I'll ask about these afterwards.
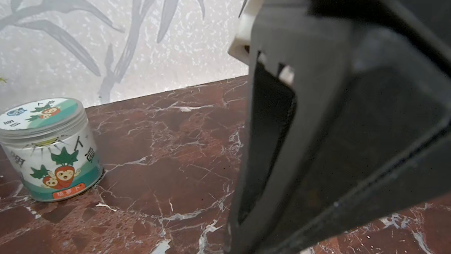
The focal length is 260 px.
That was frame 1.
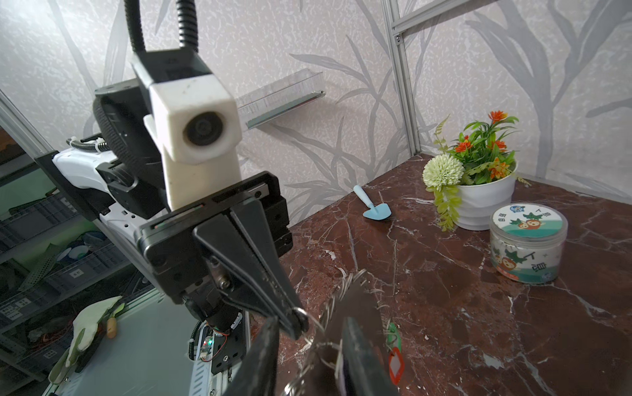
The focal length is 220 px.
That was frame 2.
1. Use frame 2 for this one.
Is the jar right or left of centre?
Right.
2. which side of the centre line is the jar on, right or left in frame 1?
Left.
